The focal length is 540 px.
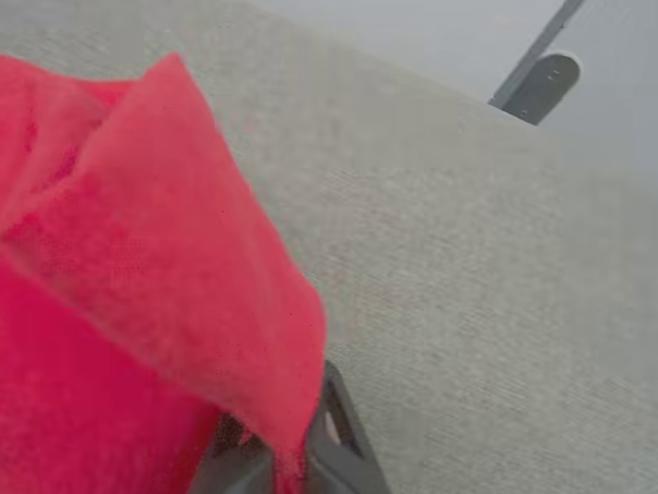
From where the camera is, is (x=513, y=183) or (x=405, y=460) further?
(x=513, y=183)

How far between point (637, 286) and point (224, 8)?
0.26 m

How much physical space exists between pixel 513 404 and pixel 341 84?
178mm

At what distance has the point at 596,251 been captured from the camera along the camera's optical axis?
0.29 metres

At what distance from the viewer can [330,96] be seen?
0.28 meters

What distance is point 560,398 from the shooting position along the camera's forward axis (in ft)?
0.80

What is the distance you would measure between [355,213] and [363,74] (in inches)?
3.58

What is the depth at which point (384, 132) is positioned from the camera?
0.28m

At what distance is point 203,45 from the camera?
27.6 cm

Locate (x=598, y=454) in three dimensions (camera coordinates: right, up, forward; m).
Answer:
(0.116, -0.089, 0.236)

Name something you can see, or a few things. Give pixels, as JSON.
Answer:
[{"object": "thin bar", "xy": [569, 8]}]

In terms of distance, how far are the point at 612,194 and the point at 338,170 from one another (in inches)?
6.41

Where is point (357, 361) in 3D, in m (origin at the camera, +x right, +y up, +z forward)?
(0.012, -0.047, 0.220)

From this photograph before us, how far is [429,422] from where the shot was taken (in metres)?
0.22

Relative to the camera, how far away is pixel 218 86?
26.5cm

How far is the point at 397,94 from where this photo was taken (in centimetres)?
30.2

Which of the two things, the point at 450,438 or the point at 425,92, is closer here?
the point at 450,438
